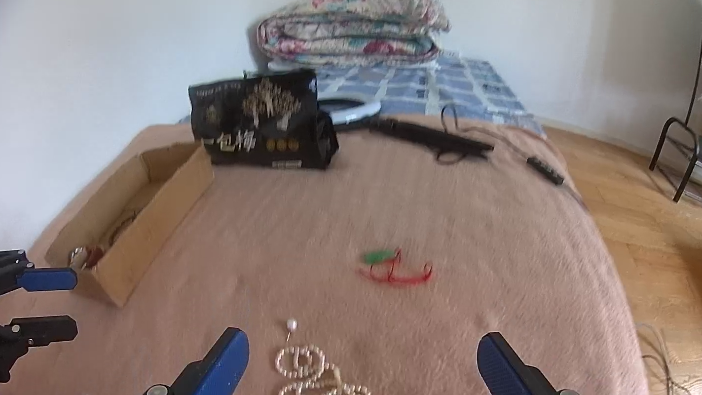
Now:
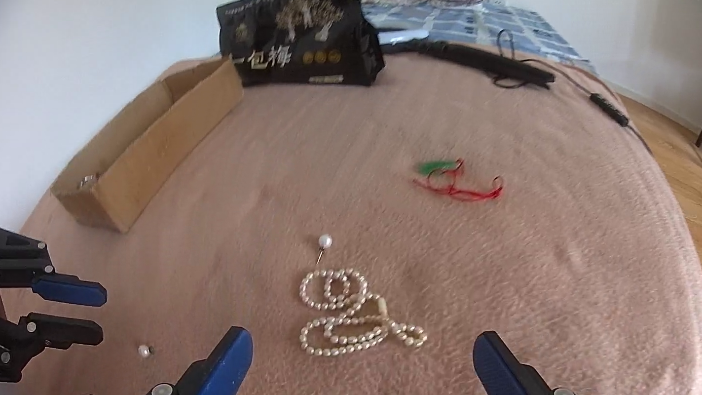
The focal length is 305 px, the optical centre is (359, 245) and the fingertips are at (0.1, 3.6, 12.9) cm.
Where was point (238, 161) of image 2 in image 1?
[215, 248]
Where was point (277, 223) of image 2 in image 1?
[253, 308]
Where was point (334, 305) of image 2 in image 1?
[301, 374]
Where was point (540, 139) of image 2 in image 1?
[472, 218]
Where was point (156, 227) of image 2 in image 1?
[149, 305]
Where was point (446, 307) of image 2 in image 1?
[384, 371]
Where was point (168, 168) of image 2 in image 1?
[154, 250]
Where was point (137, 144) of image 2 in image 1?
[128, 233]
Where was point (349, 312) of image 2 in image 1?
[312, 379]
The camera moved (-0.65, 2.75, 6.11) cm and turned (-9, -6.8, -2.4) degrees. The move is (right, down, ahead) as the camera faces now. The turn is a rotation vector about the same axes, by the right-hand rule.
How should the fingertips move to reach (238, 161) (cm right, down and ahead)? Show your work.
Same point in image 1: (215, 248)
Lens distortion: too large to triangulate
Depth by eye ≈ 26.8 cm
Right of the camera ≈ -11.6 cm
Down from the camera ≈ -8.0 cm
Offset = (right, down, depth) - fingertips = (-11.6, -8.0, 26.8) - (0.1, 3.6, 12.9) = (-11.7, -11.6, 13.9) cm
Is that point where the fingertips would close? no
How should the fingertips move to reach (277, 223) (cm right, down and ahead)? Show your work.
Same point in image 1: (253, 308)
Lens distortion: too large to triangulate
Depth by eye ≈ 21.1 cm
Right of the camera = (x - centre x) · depth / focal length = (277 - 359) · 21.1 / 305 = -5.7 cm
Down from the camera = (y - centre y) · depth / focal length = (223 - 245) · 21.1 / 305 = -1.5 cm
Offset = (right, down, depth) - fingertips = (-5.7, -1.5, 21.1) - (0.1, 3.6, 12.9) = (-5.8, -5.1, 8.2) cm
Is that point where the fingertips would close? no
